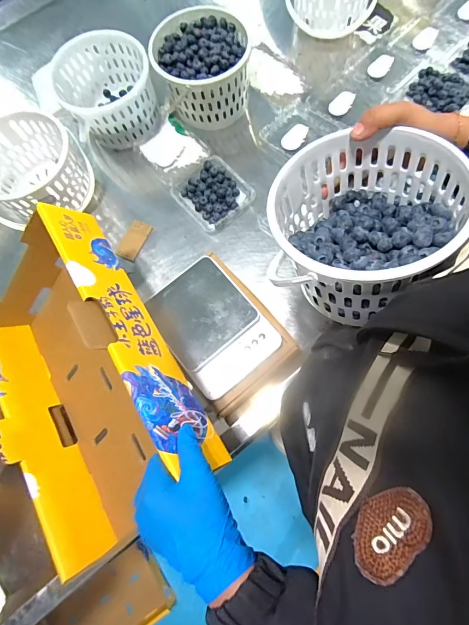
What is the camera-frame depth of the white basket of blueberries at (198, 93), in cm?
69.8
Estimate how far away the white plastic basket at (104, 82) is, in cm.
69.6
